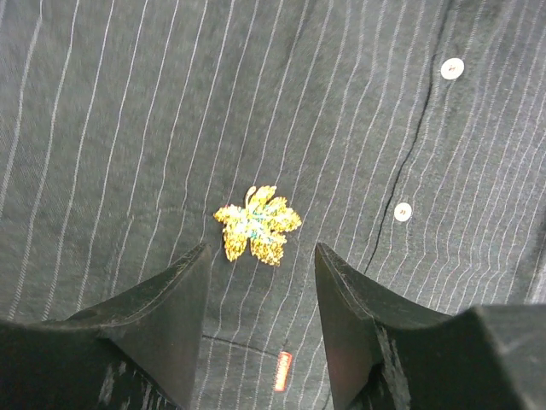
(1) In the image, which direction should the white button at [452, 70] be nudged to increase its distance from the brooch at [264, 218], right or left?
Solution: right
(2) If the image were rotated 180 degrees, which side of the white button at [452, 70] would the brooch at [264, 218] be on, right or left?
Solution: right
